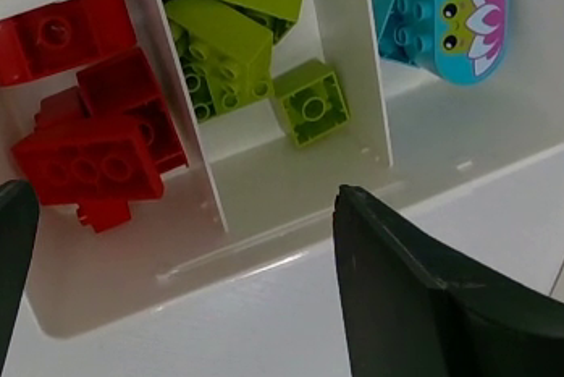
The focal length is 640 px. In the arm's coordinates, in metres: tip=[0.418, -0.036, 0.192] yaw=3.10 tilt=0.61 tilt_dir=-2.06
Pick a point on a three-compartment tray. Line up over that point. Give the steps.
Three-compartment tray: at (492, 139)
Going straight down, the gripper lands at: (95, 59)
Offset right in the image: about 0.184 m
Offset up in the image: about -0.042 m
Image right, in the arm's axes = (cos(yaw), sin(yaw)) = (cos(3.10), sin(3.10)) = (-0.999, 0.042)
Image up, in the arm's axes = (-sin(yaw), cos(yaw)) = (-0.042, -0.999)
Move = offset right * image right + offset up * image up = 0.184 * (-0.999, 0.042) + (-0.042) * (-0.042, -0.999) = (-0.182, 0.050) m
Target = tip + move = (0.418, -0.036) + (-0.182, 0.050) = (0.236, 0.014) m
Length of the move = sqrt((-0.182)^2 + 0.050^2) = 0.189 m
Already lined up (within 0.02 m)? 0.189 >= 0.02, so no
